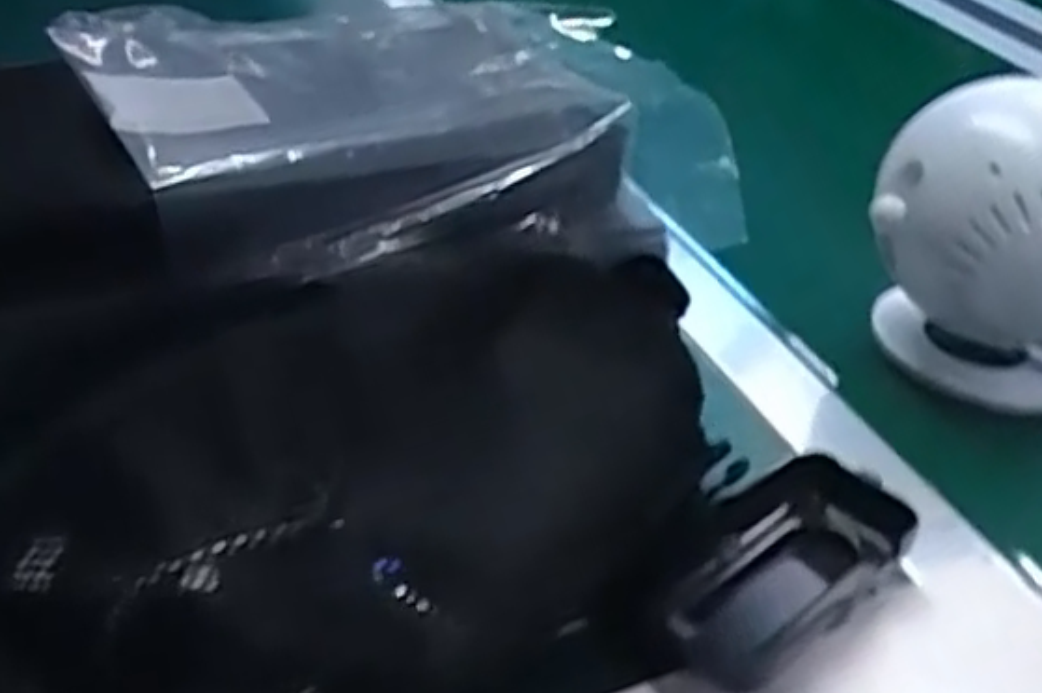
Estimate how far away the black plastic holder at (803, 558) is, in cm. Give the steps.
Edges: (671, 654), (880, 485)
Actual size ≈ 9.1 cm
Size in the image = √((880 - 671)² + (654 - 485)²) = 269 px
Focal length ≈ 1200 px
Distance = focal length · actual size / size in the image = 1200 · 9.1 / 269 = 40.6 cm
